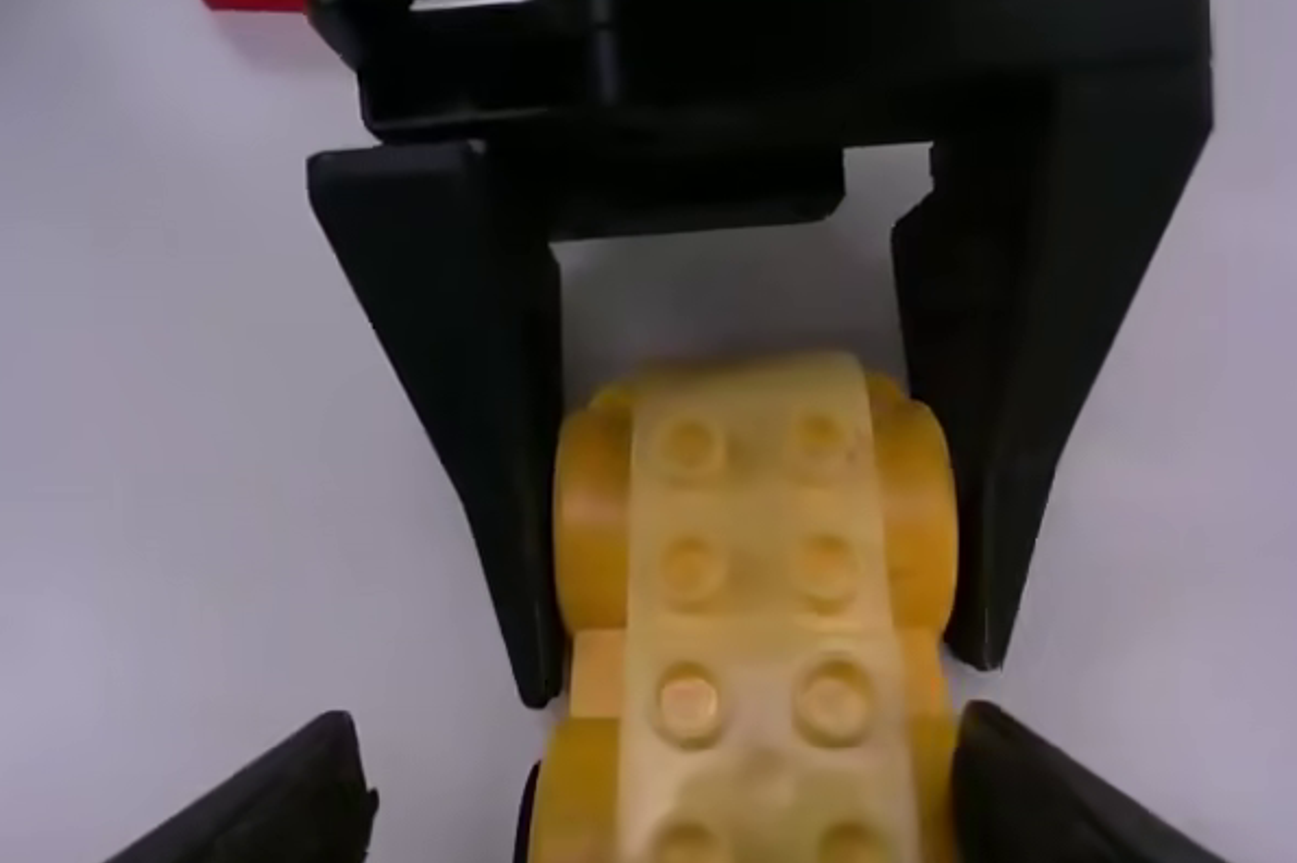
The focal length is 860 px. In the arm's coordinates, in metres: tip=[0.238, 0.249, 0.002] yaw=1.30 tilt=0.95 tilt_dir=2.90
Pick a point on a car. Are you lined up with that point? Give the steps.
Car: pixel (770, 628)
Going straight down, the gripper lands at: (660, 757)
Error right in the image ≈ 0.014 m
Error up in the image ≈ 0.013 m
Image right, in the arm's axes = (cos(yaw), sin(yaw)) = (cos(1.30), sin(1.30)) = (0.267, 0.964)
Image up, in the arm's axes = (-sin(yaw), cos(yaw)) = (-0.964, 0.267)
Move = error right · image right + error up · image up = 0.014 · (0.267, 0.964) + 0.013 · (-0.964, 0.267) = (-0.009, 0.017) m
Target = tip + move = (0.238, 0.249) + (-0.009, 0.017) = (0.229, 0.266) m
Distance to move = √((-0.009)² + 0.017²) = 0.019 m
Lined up (within 0.02 m)? 0.019 < 0.02, so yes
